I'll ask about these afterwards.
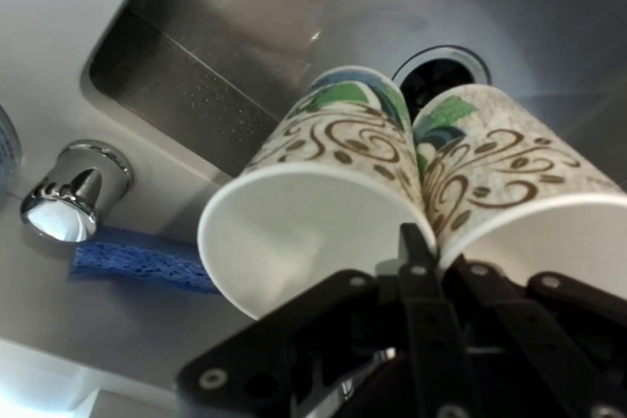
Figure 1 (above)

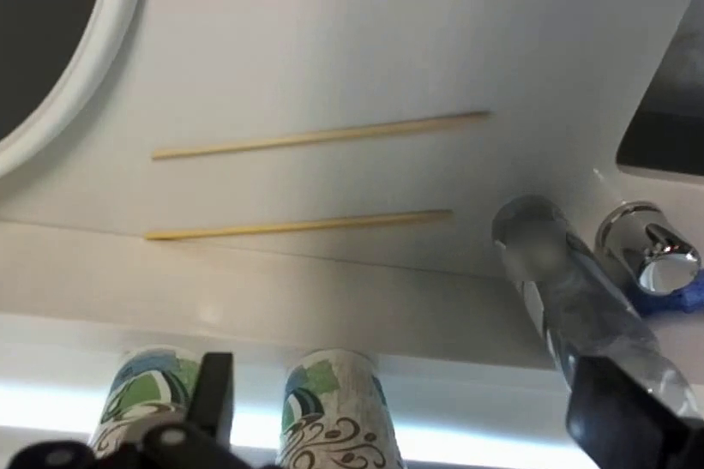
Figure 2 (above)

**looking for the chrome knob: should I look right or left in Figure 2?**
right

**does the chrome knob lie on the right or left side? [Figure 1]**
left

